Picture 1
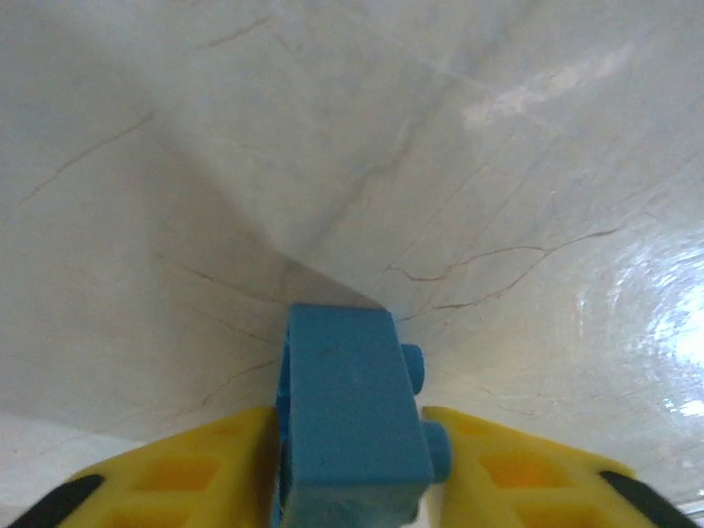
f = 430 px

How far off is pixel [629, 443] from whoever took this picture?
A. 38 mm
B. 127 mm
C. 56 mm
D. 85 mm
B
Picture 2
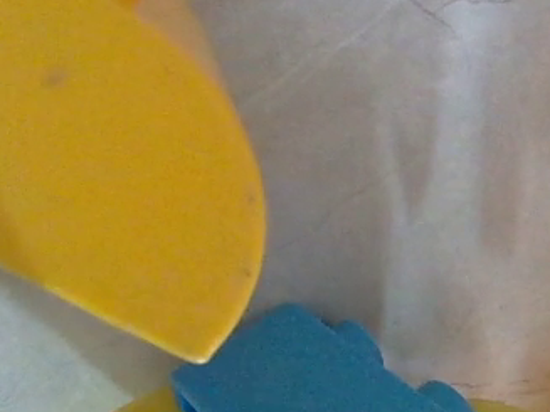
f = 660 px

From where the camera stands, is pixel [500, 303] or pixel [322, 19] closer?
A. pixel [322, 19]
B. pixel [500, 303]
A
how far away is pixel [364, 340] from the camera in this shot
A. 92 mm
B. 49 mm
A
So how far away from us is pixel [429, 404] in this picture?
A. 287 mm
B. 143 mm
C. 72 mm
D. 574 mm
C
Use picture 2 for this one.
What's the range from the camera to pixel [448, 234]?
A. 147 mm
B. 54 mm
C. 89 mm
C
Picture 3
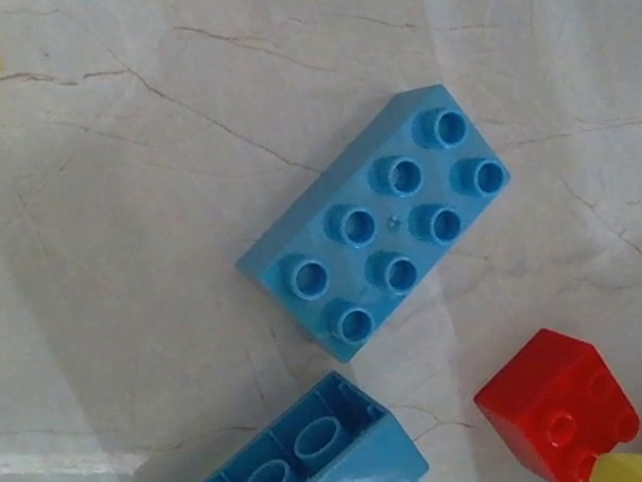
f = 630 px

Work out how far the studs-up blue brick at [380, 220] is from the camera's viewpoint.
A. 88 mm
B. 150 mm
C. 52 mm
B
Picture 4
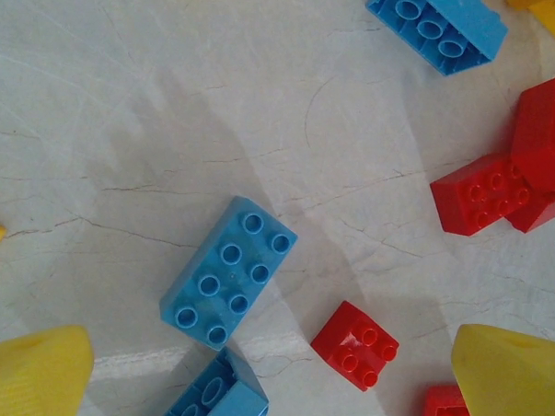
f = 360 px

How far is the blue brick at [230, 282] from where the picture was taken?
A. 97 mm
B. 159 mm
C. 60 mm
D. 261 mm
B
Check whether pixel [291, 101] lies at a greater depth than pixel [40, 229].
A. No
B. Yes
B
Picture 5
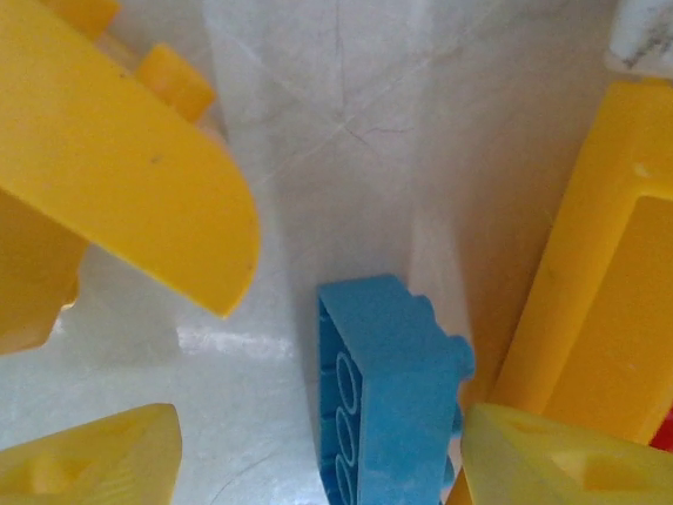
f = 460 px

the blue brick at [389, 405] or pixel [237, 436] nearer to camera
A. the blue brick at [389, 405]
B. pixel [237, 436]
A
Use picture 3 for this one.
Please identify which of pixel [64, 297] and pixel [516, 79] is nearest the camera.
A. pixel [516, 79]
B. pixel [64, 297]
B
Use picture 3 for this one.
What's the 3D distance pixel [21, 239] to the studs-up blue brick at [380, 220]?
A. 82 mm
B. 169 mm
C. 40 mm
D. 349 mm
A
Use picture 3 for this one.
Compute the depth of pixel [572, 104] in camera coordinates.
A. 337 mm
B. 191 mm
B
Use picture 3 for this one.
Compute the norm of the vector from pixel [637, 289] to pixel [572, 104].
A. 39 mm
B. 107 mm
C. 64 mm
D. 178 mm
C
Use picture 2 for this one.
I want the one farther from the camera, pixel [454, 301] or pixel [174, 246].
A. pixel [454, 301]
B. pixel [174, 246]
A
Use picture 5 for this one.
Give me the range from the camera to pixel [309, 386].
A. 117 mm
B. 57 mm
A
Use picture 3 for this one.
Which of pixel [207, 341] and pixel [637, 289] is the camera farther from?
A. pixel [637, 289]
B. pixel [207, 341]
A
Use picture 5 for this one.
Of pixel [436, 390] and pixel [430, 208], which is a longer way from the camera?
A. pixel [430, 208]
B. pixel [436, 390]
A
